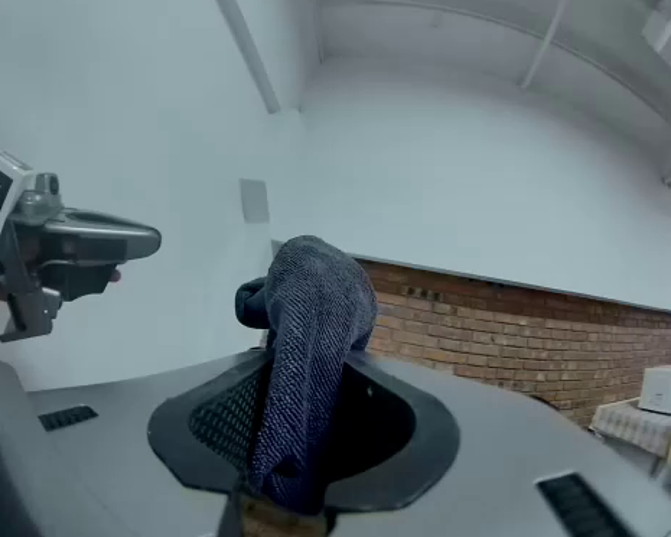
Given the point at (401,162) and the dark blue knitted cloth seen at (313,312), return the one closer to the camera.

the dark blue knitted cloth seen at (313,312)

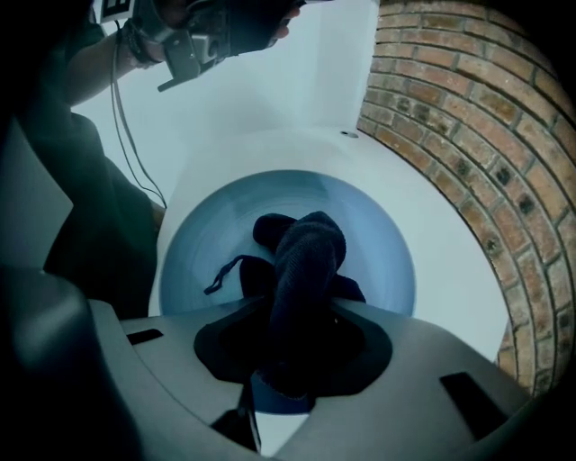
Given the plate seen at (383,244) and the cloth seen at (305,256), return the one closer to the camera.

the cloth

